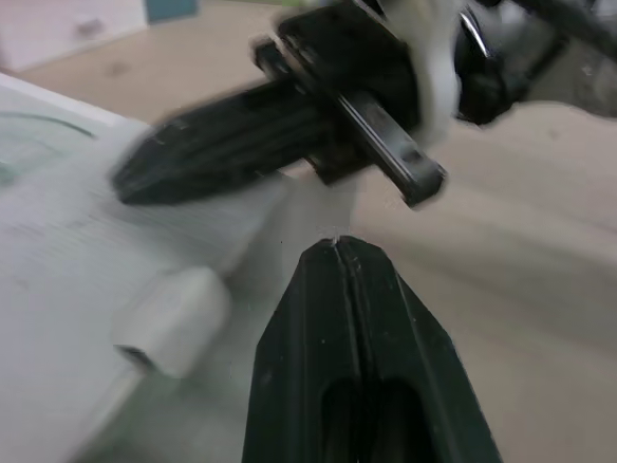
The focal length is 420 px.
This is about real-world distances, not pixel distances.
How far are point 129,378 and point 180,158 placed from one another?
2.81 inches

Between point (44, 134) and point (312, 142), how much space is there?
0.149m

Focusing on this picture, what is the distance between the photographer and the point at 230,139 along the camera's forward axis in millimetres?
140

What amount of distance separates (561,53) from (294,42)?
0.383 feet

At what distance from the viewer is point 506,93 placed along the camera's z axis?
0.551 feet

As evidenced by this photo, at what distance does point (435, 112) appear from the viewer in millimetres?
155

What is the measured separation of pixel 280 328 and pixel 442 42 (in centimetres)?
11.9

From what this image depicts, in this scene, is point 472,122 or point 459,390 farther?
point 472,122

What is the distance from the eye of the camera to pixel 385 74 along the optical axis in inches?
5.59

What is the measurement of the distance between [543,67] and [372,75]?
88 millimetres

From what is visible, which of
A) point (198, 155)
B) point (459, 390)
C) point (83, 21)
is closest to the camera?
point (459, 390)

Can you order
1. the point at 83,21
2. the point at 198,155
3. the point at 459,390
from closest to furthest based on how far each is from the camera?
1. the point at 459,390
2. the point at 198,155
3. the point at 83,21

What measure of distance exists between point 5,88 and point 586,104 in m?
0.316

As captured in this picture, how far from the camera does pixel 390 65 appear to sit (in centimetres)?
14.2

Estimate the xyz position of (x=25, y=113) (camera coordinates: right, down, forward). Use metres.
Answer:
(-0.151, -0.063, 0.220)

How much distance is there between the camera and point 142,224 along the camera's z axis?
14.1 cm

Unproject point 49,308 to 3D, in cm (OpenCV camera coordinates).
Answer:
(-7.2, 2.1, 11.4)

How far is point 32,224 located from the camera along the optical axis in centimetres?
13.9

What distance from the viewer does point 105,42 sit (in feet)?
1.577

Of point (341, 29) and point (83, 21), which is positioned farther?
point (83, 21)

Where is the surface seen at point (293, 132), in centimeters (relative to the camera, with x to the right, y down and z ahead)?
(-0.5, -3.4, 14.1)

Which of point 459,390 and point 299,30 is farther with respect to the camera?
point 299,30

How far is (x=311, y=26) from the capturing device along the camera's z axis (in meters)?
0.146
